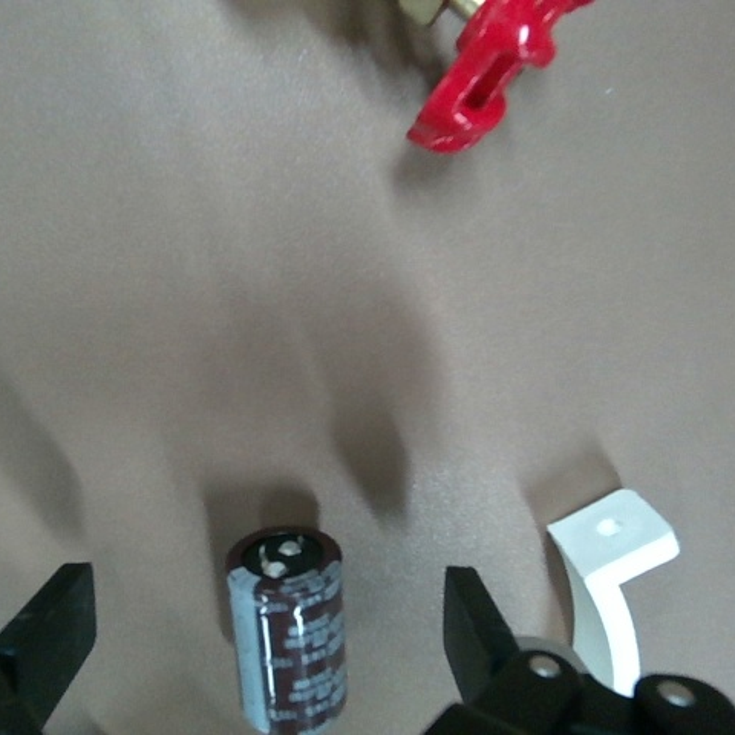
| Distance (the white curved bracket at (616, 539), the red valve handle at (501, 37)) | 0.12 m. |
